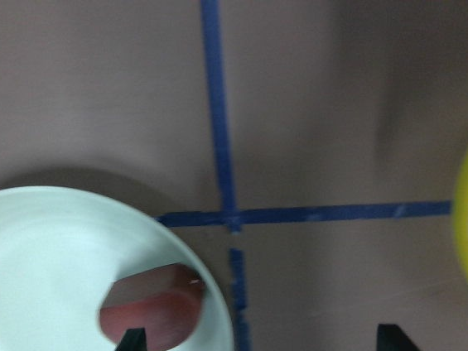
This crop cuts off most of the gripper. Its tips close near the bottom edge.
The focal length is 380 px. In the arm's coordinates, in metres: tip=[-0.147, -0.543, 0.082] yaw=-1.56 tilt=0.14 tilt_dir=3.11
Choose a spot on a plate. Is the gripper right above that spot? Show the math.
Plate: at (45, 248)
Where the gripper would land: (249, 254)
Offset right in the picture ≈ -0.128 m
Offset up in the picture ≈ 0.009 m
Picture right, in the arm's axes = (cos(yaw), sin(yaw)) = (cos(-1.56), sin(-1.56)) = (0.011, -1.000)
Picture up, in the arm's axes = (-sin(yaw), cos(yaw)) = (1.000, 0.011)
Move = offset right · picture right + offset up · picture up = -0.128 · (0.011, -1.000) + 0.009 · (1.000, 0.011) = (0.008, 0.128) m
Target = tip + move = (-0.147, -0.543) + (0.008, 0.128) = (-0.139, -0.415) m
Distance to move = √(0.008² + 0.128²) = 0.128 m
Lined up (within 0.02 m)? 0.128 ≥ 0.02, so no
